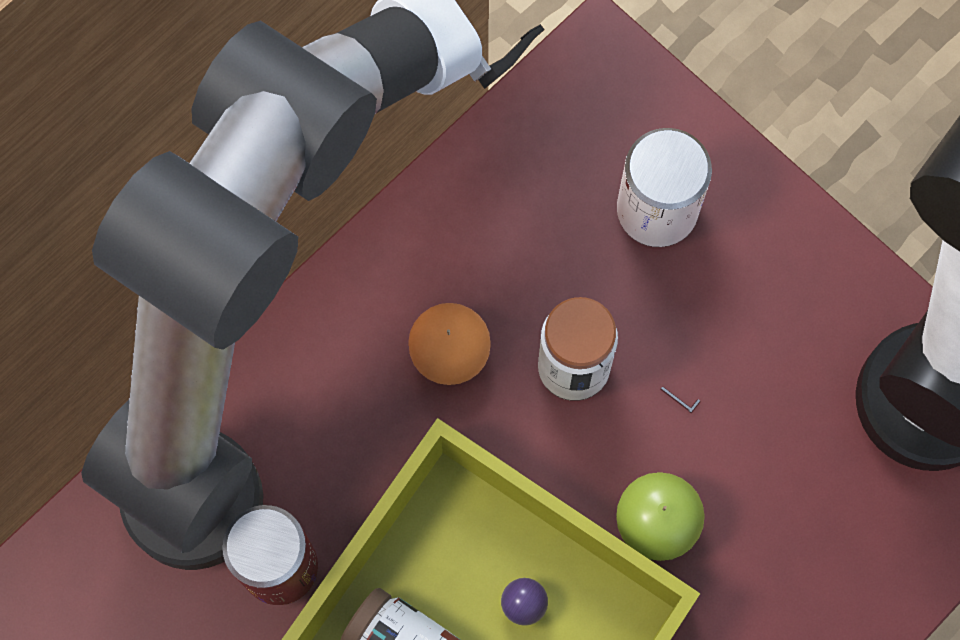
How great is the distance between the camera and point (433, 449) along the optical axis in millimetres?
1536

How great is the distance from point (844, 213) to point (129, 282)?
73.4 centimetres

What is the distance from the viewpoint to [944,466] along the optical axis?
1571mm

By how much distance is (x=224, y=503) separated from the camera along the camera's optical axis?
1.462 metres

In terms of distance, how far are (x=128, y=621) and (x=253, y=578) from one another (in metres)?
0.173

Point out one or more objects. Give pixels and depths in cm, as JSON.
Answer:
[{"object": "can", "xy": [663, 186], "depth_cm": 154.8}]

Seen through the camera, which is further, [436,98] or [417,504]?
[436,98]

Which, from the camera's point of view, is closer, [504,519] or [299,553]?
[299,553]

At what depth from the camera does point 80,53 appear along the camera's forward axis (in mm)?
1392

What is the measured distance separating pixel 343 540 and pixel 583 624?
218mm

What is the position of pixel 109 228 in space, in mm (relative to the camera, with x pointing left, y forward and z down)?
(236, 1167, -58)

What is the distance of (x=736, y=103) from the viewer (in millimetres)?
2417

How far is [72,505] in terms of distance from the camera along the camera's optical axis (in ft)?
5.206

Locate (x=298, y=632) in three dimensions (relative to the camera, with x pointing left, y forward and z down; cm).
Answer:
(14.7, 148.2, 25.3)

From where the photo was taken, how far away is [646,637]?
155.1 centimetres

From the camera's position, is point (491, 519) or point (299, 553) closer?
point (299, 553)

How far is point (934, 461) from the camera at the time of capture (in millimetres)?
1561

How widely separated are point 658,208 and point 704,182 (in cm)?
4.5
